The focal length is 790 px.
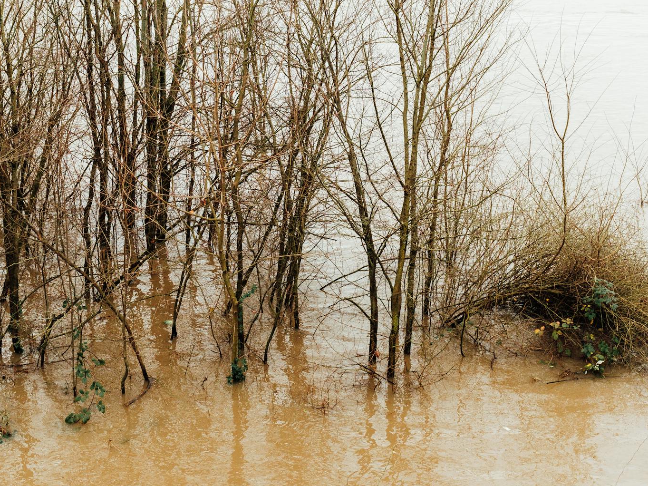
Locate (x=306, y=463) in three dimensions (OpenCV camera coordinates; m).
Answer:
(-0.20, 2.59, 9.27)

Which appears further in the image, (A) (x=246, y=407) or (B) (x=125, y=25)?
(B) (x=125, y=25)

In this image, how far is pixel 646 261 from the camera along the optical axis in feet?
41.5

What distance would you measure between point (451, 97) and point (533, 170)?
971 centimetres

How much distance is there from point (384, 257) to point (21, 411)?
6350mm

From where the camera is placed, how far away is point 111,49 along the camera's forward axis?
14.1 m

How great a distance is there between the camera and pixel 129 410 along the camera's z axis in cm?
1004

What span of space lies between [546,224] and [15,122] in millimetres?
7896

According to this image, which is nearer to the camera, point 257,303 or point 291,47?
point 291,47

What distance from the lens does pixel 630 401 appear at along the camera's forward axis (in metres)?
10.9

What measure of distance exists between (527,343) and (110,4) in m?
8.41

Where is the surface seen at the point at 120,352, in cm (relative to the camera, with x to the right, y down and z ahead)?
(-297, 159, 1136)

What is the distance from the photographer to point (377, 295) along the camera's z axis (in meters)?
12.1

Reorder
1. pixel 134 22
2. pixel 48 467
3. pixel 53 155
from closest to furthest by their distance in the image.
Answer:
1. pixel 48 467
2. pixel 53 155
3. pixel 134 22

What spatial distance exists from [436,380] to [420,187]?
274 centimetres

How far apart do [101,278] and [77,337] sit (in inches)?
35.1

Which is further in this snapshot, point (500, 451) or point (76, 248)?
point (76, 248)

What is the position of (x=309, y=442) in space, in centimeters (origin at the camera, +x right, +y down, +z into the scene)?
(-18, 245, 968)

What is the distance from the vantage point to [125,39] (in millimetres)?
13032

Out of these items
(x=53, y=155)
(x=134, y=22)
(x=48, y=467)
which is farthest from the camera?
(x=134, y=22)

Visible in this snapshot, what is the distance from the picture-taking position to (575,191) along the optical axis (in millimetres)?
15018

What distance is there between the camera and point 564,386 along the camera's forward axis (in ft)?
36.9

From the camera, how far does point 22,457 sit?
8.99 meters
